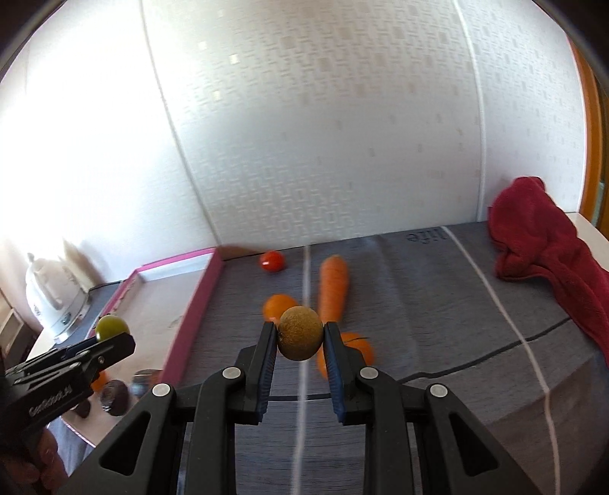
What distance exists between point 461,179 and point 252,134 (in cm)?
27.1

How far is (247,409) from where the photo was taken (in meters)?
0.064

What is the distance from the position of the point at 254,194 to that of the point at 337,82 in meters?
0.170

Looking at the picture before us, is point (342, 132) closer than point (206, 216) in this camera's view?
Yes

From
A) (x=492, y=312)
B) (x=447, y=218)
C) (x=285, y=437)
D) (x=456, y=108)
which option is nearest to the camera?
(x=285, y=437)

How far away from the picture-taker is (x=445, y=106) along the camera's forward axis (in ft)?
0.620

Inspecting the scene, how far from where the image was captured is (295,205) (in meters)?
0.288

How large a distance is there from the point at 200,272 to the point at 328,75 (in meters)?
0.315

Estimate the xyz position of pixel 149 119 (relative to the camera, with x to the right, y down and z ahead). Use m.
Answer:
(-0.196, -0.192, 0.215)

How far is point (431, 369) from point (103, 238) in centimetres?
52.9

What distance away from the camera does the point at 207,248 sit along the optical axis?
329 millimetres

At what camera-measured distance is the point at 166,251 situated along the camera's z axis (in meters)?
0.343

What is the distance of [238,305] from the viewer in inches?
10.20

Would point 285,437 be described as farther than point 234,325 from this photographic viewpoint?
No

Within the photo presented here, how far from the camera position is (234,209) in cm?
29.5

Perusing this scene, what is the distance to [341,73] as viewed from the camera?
7.29 inches

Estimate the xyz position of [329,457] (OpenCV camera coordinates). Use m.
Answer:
(0.020, 0.126, 0.115)

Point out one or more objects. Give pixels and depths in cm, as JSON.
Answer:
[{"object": "worktop", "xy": [438, 305], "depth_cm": 18.8}, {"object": "brown fruit", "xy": [300, 333], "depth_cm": 10.9}]
